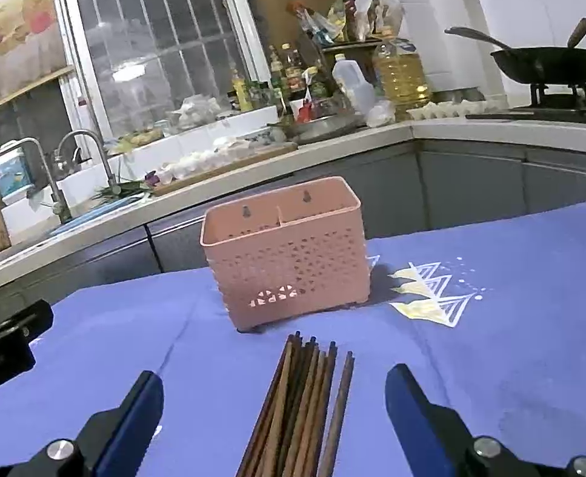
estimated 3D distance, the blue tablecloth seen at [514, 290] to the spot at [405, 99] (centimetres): 100
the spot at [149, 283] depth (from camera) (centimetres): 63
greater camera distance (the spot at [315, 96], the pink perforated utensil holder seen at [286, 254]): spot at [315, 96]
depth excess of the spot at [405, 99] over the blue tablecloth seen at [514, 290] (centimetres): 84
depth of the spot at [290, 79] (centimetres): 142
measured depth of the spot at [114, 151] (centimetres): 125
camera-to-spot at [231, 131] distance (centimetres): 136
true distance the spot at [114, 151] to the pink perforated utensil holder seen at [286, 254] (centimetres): 115
